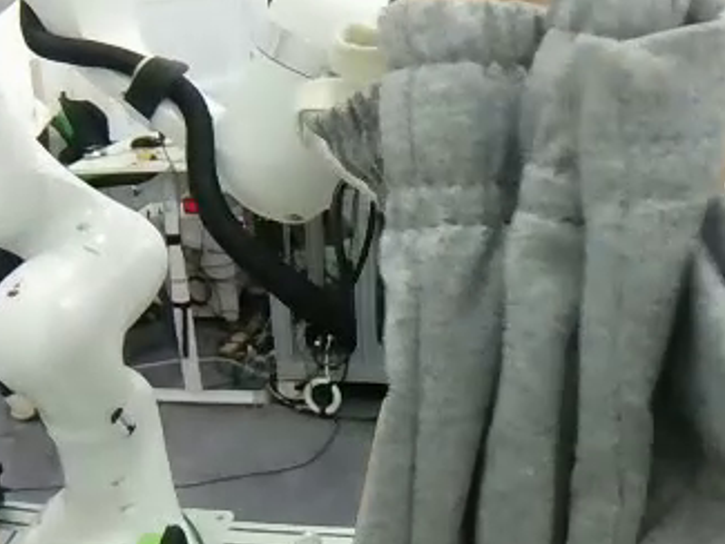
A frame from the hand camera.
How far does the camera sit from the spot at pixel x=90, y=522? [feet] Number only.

2.5

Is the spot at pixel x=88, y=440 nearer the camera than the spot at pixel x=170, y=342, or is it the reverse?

spot at pixel x=88, y=440

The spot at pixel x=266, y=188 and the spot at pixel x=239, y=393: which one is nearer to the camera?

spot at pixel x=266, y=188

